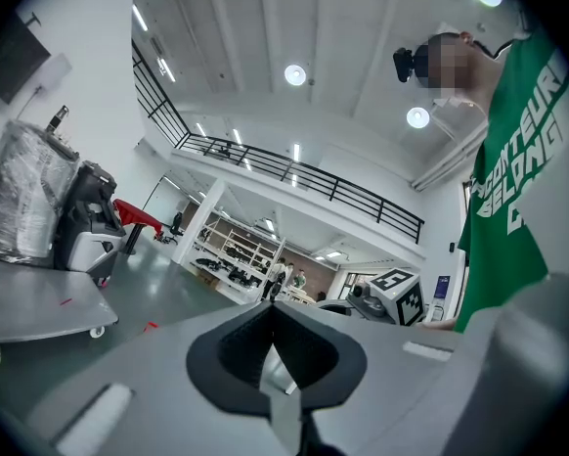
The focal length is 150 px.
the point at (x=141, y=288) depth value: 133.4 centimeters
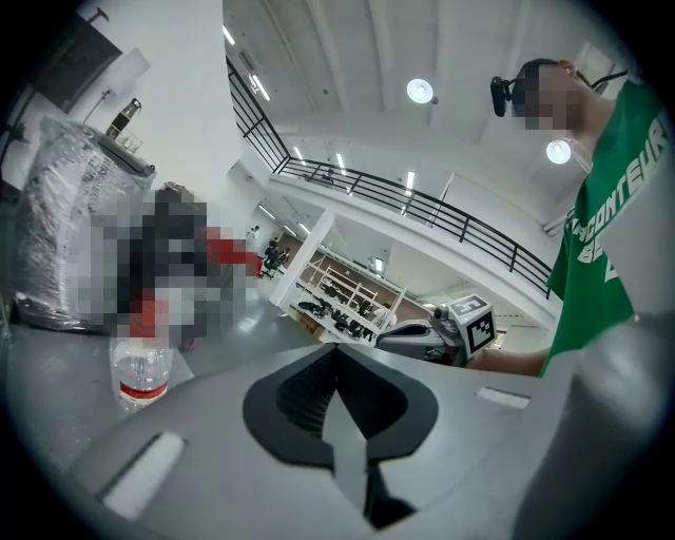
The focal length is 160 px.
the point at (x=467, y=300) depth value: 24.0 centimeters
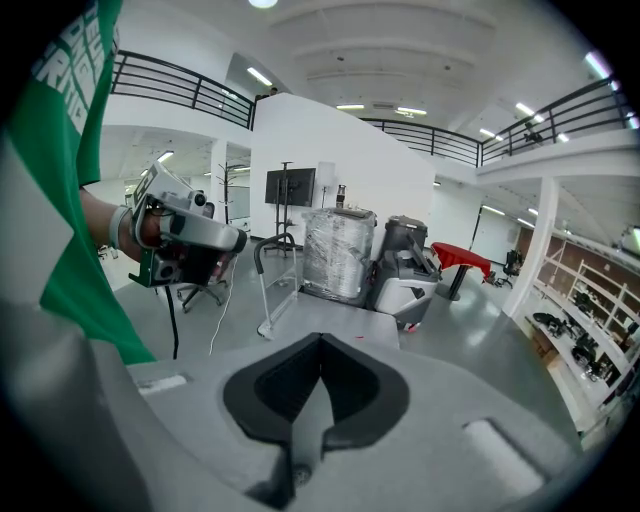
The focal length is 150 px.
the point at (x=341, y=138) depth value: 231.1 centimeters
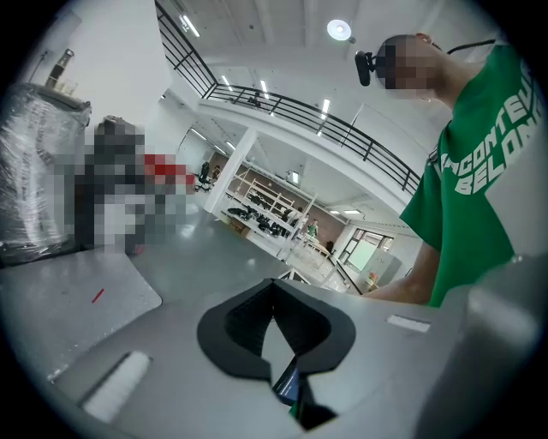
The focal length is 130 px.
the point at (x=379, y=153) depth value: 250.3 centimeters
